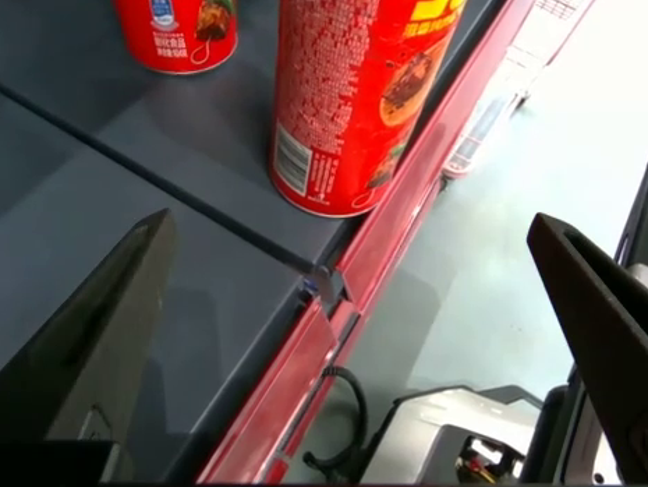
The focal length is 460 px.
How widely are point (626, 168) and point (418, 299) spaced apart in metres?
0.921

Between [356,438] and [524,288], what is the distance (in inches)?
25.80

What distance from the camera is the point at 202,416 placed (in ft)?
0.598

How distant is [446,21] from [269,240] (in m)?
0.124

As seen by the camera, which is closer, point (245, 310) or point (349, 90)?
point (349, 90)

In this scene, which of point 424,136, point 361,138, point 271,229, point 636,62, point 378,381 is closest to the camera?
point 361,138

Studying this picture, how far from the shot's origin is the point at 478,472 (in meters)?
0.900

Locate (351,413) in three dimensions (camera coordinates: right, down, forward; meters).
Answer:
(0.064, 0.393, 1.053)

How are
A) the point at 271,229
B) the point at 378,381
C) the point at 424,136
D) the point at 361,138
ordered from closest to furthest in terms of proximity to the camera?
1. the point at 361,138
2. the point at 271,229
3. the point at 424,136
4. the point at 378,381

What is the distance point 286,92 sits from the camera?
18.7cm

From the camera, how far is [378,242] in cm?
25.2

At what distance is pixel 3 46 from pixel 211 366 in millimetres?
234

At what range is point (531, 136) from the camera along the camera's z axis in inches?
64.41

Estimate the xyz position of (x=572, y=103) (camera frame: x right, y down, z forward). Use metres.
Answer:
(0.916, -0.513, 1.706)

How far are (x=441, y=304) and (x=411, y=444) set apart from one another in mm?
472

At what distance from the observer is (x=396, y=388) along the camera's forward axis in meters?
1.111

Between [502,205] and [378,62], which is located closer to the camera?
[378,62]

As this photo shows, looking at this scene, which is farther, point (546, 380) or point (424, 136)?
point (546, 380)

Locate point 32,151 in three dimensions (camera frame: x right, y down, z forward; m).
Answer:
(-0.152, -0.048, 0.240)

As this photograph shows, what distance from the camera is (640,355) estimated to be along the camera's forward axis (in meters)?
0.086

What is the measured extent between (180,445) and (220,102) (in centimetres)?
18.6

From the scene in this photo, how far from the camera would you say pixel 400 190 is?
0.863ft

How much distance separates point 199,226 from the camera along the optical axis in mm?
228
